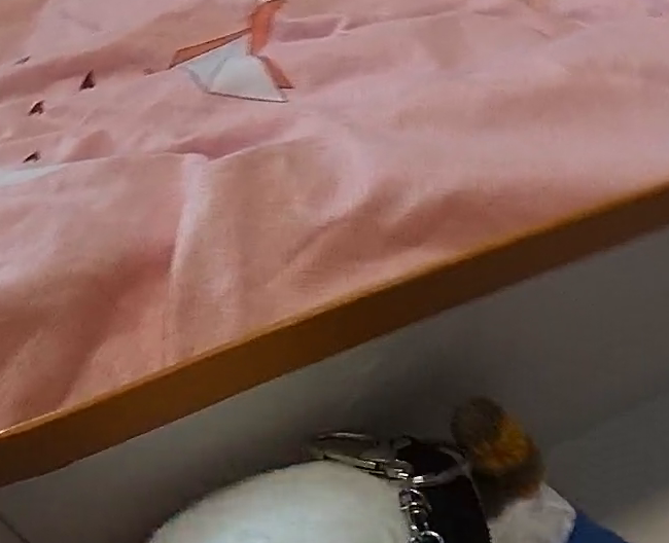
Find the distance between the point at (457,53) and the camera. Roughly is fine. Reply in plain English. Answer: From the viewpoint of this photo, the point at (457,53) is 44 cm away.
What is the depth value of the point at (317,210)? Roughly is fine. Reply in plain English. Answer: The camera sees the point at (317,210) at a depth of 31 cm.
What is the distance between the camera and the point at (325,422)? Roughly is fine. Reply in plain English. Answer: The distance between the camera and the point at (325,422) comes out to 18 cm.
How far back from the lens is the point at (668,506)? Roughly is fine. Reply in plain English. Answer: In camera coordinates, the point at (668,506) has a depth of 23 cm.
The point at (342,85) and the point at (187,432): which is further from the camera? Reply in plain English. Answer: Comparing the point at (342,85) with the point at (187,432), the object at greater depth is the point at (342,85).
